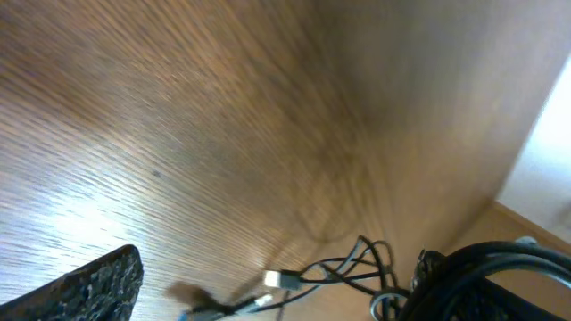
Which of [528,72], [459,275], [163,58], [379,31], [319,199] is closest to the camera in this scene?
[459,275]

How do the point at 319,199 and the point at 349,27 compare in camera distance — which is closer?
the point at 349,27

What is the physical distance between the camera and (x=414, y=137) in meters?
0.26

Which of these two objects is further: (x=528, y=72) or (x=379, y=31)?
(x=528, y=72)

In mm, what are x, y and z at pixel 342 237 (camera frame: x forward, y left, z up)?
(292, -56, -77)

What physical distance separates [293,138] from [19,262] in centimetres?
13.0

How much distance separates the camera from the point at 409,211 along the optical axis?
386 mm

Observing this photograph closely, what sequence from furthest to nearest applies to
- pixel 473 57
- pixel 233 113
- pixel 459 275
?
pixel 473 57 → pixel 233 113 → pixel 459 275

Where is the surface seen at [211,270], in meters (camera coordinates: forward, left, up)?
(0.188, 0.048, -0.071)

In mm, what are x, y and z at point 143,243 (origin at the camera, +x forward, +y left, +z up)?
(141, 70, -41)

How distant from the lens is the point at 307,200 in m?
0.21

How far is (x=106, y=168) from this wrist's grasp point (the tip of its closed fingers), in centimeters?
7.6

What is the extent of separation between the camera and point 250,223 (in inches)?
7.27

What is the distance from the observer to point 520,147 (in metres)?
0.63

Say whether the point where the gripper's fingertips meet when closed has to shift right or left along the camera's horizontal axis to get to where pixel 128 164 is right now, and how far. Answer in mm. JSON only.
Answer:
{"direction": "left", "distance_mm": 61}

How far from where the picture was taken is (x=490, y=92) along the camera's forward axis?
0.32 m

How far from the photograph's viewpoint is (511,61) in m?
0.30

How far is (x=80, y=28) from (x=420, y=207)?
41.7cm

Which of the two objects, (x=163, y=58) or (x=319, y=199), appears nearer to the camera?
(x=163, y=58)

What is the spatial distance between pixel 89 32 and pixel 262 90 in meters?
0.07

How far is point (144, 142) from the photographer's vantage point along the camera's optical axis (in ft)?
0.37

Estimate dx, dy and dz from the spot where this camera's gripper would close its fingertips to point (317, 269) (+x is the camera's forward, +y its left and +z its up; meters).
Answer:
(0.203, -0.033, -0.079)

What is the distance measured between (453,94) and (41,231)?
30.3 cm

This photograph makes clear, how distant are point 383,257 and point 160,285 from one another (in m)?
0.35

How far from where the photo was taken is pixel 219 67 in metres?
0.11

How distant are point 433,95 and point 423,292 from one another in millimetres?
199

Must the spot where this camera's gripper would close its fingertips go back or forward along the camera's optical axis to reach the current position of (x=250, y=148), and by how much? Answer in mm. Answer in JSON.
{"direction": "forward", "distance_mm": 53}
